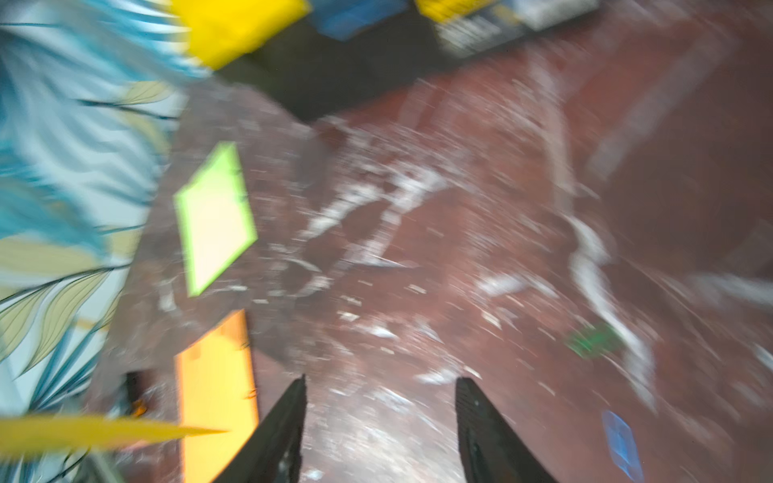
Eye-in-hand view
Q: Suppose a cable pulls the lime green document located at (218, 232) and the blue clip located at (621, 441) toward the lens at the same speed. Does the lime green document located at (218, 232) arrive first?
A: no
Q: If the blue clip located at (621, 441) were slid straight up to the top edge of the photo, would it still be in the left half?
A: no
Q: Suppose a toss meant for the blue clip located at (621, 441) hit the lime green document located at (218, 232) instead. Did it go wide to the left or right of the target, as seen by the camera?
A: left
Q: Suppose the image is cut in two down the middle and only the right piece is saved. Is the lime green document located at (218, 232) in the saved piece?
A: no
